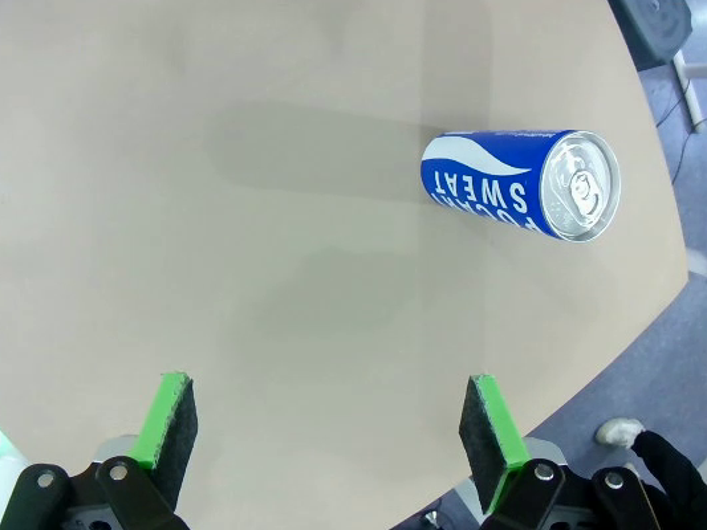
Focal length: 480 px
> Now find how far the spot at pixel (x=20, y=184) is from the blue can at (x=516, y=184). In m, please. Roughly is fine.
0.28 m.
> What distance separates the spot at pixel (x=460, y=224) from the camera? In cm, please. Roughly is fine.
33 cm.
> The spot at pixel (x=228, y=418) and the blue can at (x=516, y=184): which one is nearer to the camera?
The blue can at (x=516, y=184).
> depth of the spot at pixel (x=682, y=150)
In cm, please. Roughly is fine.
149 cm.
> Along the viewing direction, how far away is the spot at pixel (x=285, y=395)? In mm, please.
328 mm.
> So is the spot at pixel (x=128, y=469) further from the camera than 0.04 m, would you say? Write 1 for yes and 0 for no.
1
